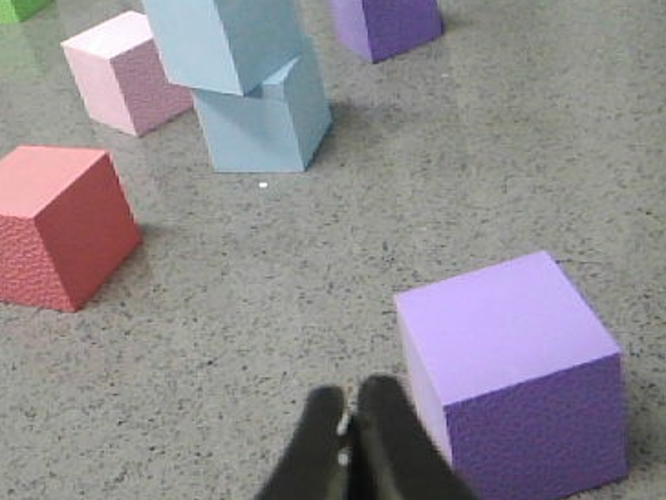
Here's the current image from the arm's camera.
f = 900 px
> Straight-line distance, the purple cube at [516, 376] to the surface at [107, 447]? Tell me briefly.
Estimated: 0.187 metres.
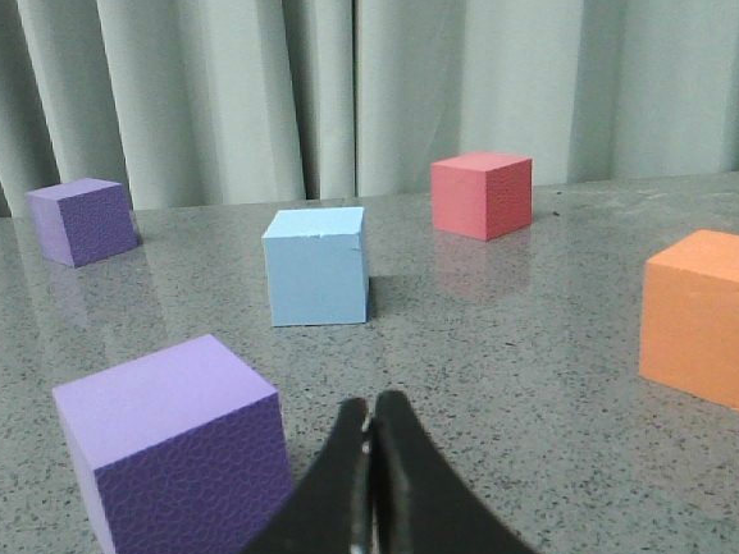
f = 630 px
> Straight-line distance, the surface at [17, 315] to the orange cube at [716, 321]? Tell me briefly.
Estimated: 0.437 metres.
